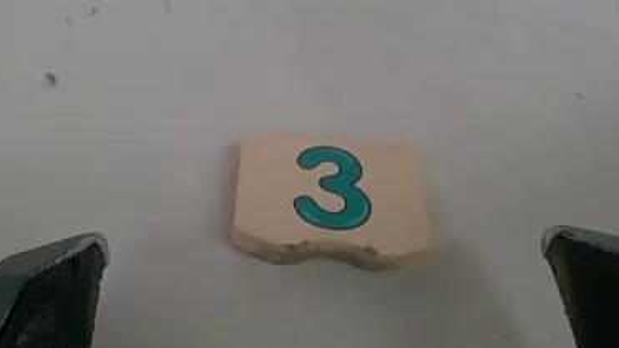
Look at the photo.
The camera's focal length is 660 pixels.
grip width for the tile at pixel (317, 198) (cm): 3.6
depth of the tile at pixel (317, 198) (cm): 12.1
